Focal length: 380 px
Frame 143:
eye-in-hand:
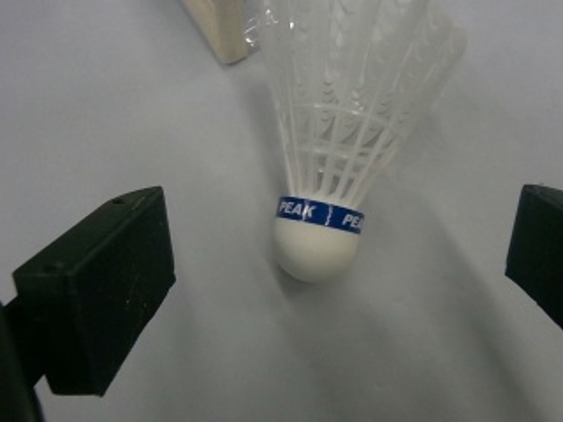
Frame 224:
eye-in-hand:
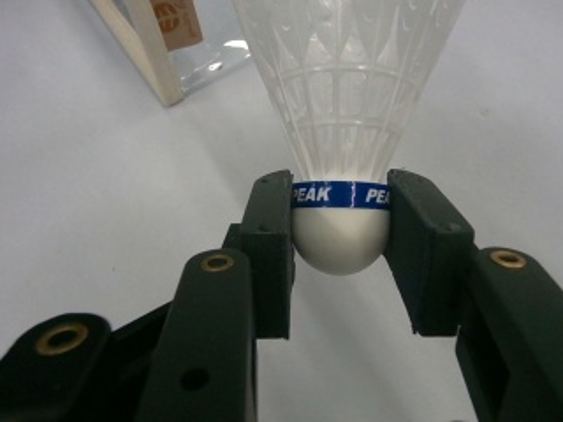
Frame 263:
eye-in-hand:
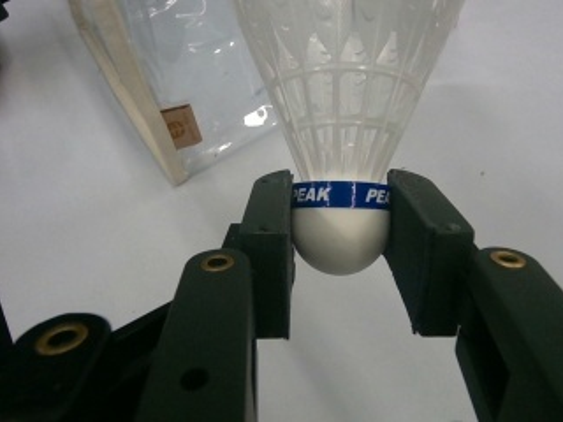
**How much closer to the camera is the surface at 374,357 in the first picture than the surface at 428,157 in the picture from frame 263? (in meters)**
0.133 metres.

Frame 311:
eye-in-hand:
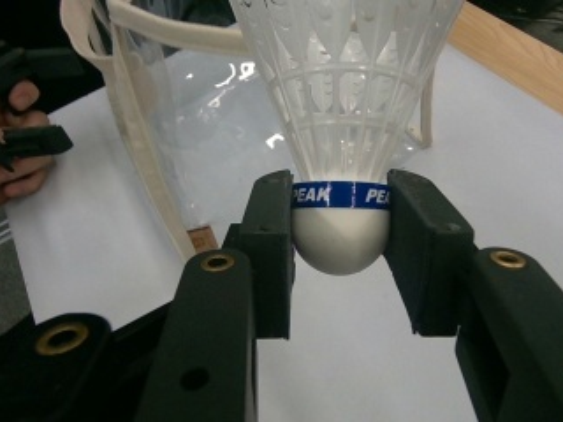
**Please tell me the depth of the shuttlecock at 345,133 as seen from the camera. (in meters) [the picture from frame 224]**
0.090 metres.

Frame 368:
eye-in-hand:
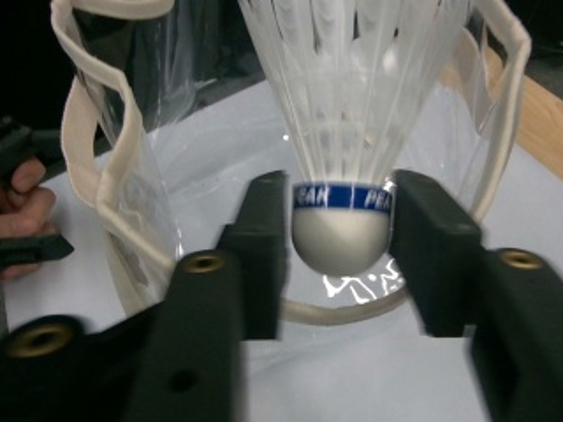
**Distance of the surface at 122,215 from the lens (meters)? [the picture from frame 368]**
0.128 metres.

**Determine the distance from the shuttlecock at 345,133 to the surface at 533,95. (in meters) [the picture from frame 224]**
0.137 metres.

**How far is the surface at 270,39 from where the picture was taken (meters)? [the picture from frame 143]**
0.110 metres.

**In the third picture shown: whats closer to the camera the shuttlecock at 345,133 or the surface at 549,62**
The shuttlecock at 345,133.

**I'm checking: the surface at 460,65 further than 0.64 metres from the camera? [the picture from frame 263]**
No.

